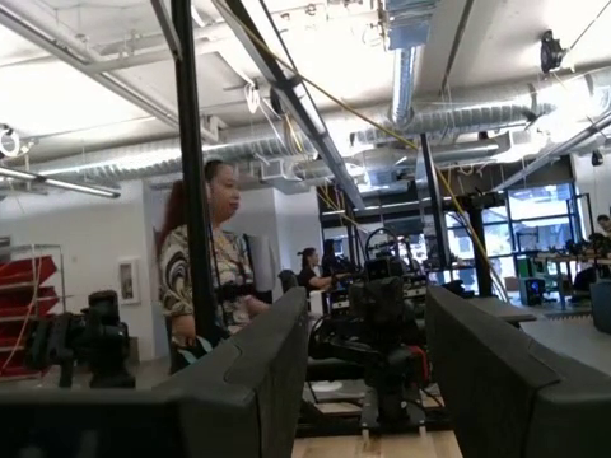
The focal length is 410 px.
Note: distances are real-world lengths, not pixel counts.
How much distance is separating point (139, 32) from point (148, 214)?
8.569ft

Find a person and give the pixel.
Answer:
[177,270]

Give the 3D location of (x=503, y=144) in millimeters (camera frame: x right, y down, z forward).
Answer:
(2508, -1070, 5056)

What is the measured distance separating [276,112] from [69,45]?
6.349 ft

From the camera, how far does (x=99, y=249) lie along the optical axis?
518.3 cm

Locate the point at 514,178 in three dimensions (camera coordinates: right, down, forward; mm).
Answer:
(2857, -684, 5434)

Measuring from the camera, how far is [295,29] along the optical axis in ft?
10.039

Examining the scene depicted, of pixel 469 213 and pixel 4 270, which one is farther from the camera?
pixel 4 270

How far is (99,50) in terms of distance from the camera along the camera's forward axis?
10.463 feet

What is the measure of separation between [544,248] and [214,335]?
564.9 centimetres

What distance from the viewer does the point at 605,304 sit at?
165.94 inches

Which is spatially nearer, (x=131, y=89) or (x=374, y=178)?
(x=131, y=89)

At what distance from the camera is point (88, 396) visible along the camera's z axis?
0.117 ft

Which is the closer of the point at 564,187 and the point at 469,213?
the point at 469,213

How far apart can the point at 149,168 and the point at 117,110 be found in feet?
2.967

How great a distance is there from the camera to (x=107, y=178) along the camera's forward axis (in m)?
5.170

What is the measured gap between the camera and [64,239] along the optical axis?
17.095ft

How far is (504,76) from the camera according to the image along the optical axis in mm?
4100
